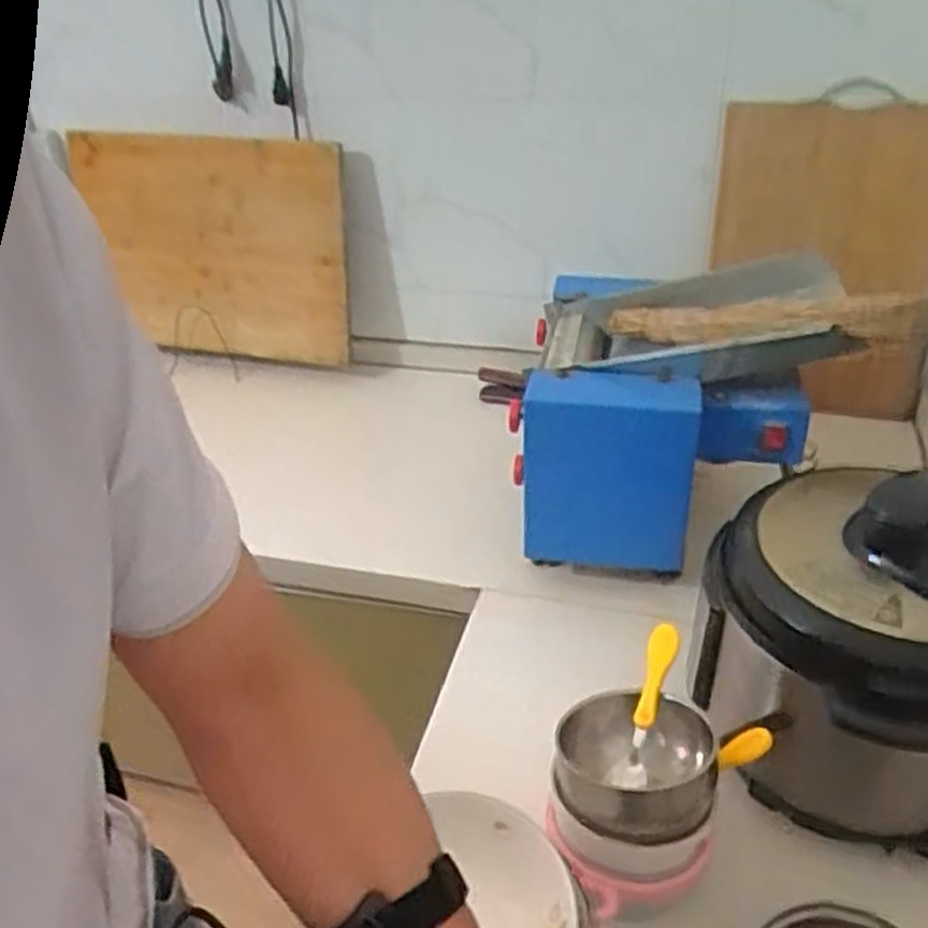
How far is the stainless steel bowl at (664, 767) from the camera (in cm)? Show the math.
Opposite edges: (552, 767), (718, 767)
Actual size ≈ 12.4 cm
Size in pixels = 718 - 552 = 166 px
Focal length ≈ 860 px
Distance = focal length * actual size / size in pixels = 860 * 12.4 / 166 = 64.2 cm
